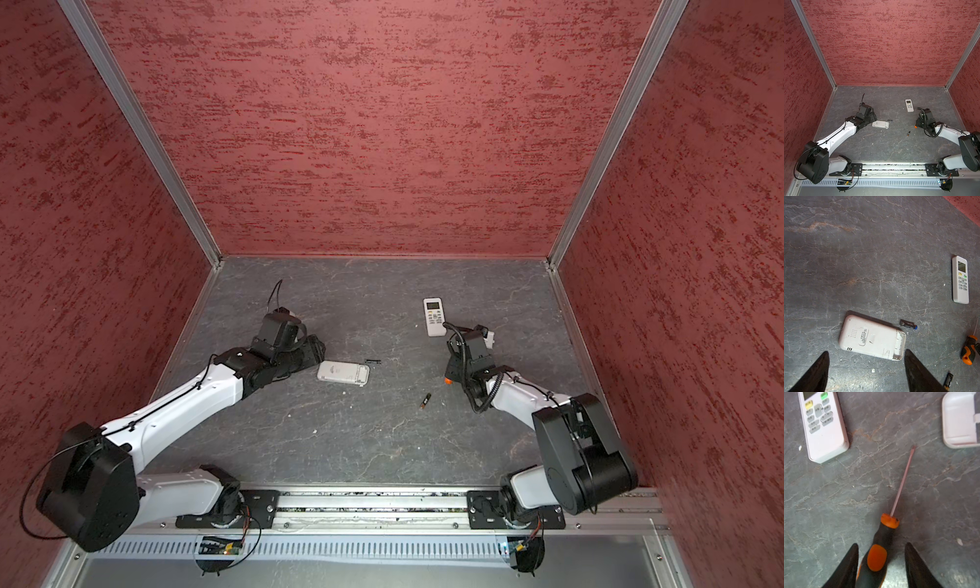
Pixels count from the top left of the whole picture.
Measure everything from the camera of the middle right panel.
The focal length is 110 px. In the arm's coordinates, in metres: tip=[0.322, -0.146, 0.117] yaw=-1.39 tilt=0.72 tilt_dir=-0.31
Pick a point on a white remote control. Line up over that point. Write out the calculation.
White remote control: pixel (871, 338)
Spot straight below the gripper: (843, 335)
Gap right in the picture ~ 0.049 m
Gap up in the picture ~ -0.009 m
Picture right, in the arm's axes = (cos(yaw), sin(yaw)) = (cos(-1.39), sin(-1.39)) = (0.180, -0.984)
Picture up, in the arm's axes = (-sin(yaw), cos(yaw)) = (0.984, 0.180)
Move = gap right * picture right + gap up * picture up = 0.049 * (0.180, -0.984) + (-0.009) * (0.984, 0.180) = (0.000, -0.050) m
Target = tip + move = (0.322, -0.146) + (0.000, -0.050) = (0.322, -0.196) m
Distance to move = sqrt(0.000**2 + (-0.050)**2) = 0.050 m
Lined up already (within 0.02 m)? 0.050 >= 0.02, so no
